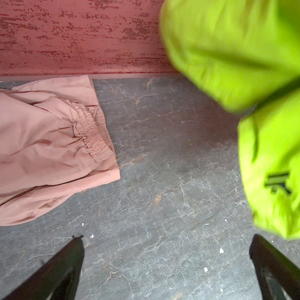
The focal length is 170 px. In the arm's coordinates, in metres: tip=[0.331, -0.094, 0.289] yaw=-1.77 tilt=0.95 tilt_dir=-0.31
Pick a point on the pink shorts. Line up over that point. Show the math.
Pink shorts: pixel (33, 155)
Spot straight below the gripper: (144, 244)
Gap right in the image ≈ -0.220 m
Gap up in the image ≈ 0.141 m
Image right, in the arm's axes = (cos(yaw), sin(yaw)) = (cos(-1.77), sin(-1.77)) = (-0.198, -0.980)
Image up, in the arm's axes = (-sin(yaw), cos(yaw)) = (0.980, -0.198)
Move = gap right × image right + gap up × image up = -0.220 × (-0.198, -0.980) + 0.141 × (0.980, -0.198) = (0.182, 0.188) m
New position = tip + move = (0.331, -0.094) + (0.182, 0.188) = (0.513, 0.094) m
Length of the move = √(0.182² + 0.188²) = 0.262 m
Lined up before the move (within 0.02 m)? 0.262 ≥ 0.02, so no
